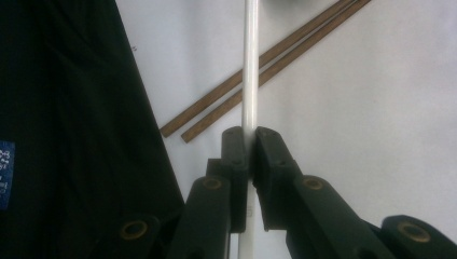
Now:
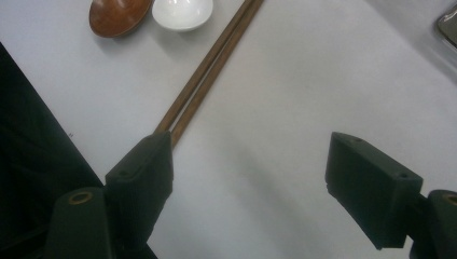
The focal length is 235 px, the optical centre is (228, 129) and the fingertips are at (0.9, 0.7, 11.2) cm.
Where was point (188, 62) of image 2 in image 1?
[279, 24]
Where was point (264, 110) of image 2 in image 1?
[325, 106]
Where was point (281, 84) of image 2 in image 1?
[351, 89]
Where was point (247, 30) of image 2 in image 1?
[338, 28]
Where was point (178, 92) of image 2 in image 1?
[258, 52]
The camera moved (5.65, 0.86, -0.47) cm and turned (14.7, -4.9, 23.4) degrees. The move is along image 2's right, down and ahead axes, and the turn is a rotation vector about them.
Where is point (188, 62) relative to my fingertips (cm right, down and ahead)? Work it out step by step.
Match in image 1: (279, 24)
Lens distortion: small
With the camera's turn undone = (279, 24) rotated by (-14.7, 4.9, -23.4) degrees = (263, 73)
Disparity in x = 263 - 188 = 75 px
Pixels from centre = 263 - 228 = 35 px
Depth = (focal length * move right - pixels from centre * move ahead) / disparity = (235 * 5.65 - 35 * (-0.47)) / 75 = (1327.75 - (-16.45)) / 75 = 1344.2 / 75 = 17.9 cm
Right of the camera = (x - centre x) * depth / focal length = (188 - 228) * 17.9 / 235 = -3.0 cm
Down from the camera = (y - centre y) * depth / focal length = (62 - 129) * 17.9 / 235 = -5.1 cm
Offset = (right, down, depth) - fingertips = (-3.0, -5.1, 17.9) - (0.9, 0.7, 11.2) = (-3.9, -5.8, 6.7) cm
Is that point where the fingertips would close? no
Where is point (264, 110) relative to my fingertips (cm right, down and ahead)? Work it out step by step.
Match in image 1: (325, 106)
Lens distortion: small
With the camera's turn undone = (325, 106) rotated by (-14.7, 4.9, -23.4) degrees = (342, 123)
Disparity in x = 342 - 264 = 78 px
Pixels from centre = 342 - 228 = 114 px
Depth = (focal length * move right - pixels from centre * move ahead) / disparity = (235 * 5.65 - 114 * (-0.47)) / 78 = (1327.75 - (-53.58)) / 78 = 1381.33 / 78 = 17.7 cm
Right of the camera = (x - centre x) * depth / focal length = (264 - 228) * 17.7 / 235 = 2.7 cm
Down from the camera = (y - centre y) * depth / focal length = (110 - 129) * 17.7 / 235 = -1.4 cm
Offset = (right, down, depth) - fingertips = (2.7, -1.4, 17.7) - (0.9, 0.7, 11.2) = (1.8, -2.1, 6.5) cm
Is that point where the fingertips would close? no
